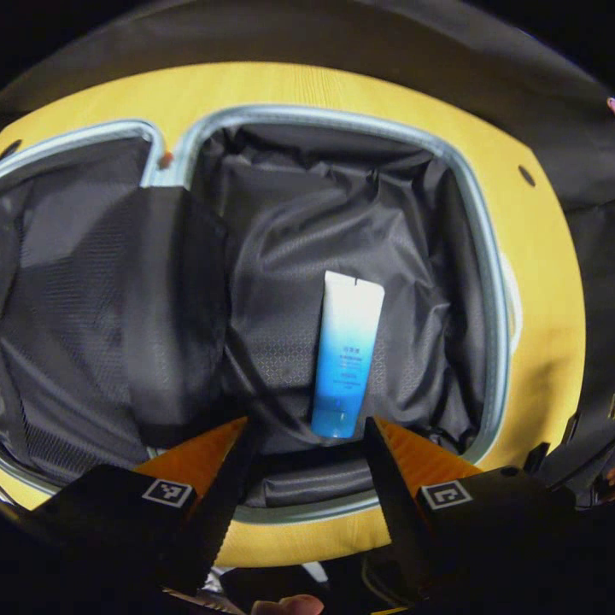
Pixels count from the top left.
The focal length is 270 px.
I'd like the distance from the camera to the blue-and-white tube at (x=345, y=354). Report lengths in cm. That's 18.0 cm.
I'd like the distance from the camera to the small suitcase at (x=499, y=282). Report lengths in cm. That's 15.8 cm.
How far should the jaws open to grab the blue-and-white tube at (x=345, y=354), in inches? Approximately 1.5 in.
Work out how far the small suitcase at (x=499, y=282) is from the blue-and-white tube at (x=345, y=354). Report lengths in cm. About 12.4 cm apart.
